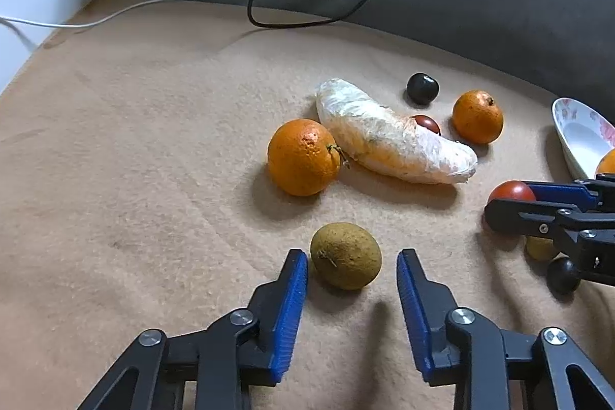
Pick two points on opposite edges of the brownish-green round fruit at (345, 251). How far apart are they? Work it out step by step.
Physical size ≈ 2.8 cm
Edge pixels: (344, 291), (347, 222)
Size in the image = √((347 − 344)² + (291 − 222)²) = 69 px
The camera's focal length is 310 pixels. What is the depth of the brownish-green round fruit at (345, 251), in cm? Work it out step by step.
Distance = focal length × physical size / size in the image = 310 × 2.8 / 69 = 12.6 cm
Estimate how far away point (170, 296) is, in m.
0.103
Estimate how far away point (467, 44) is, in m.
0.316
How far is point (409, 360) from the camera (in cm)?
11.4
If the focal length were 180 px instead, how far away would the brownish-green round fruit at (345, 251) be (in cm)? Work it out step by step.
Distance = focal length × physical size / size in the image = 180 × 2.8 / 69 = 7.3 cm
